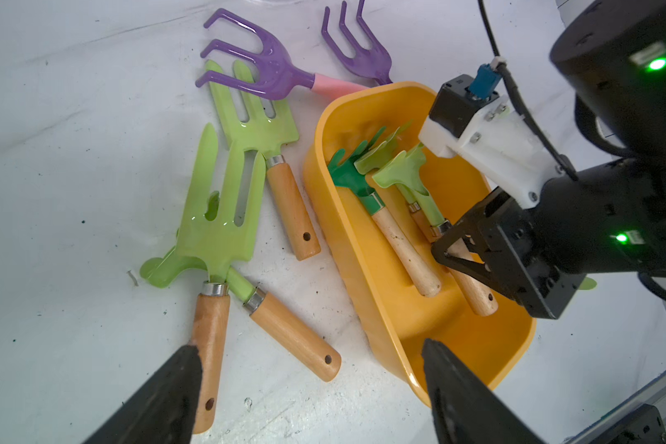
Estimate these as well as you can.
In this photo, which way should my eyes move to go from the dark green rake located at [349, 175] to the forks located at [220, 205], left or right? left
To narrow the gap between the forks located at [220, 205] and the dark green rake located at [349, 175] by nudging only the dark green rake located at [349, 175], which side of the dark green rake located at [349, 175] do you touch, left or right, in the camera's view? right
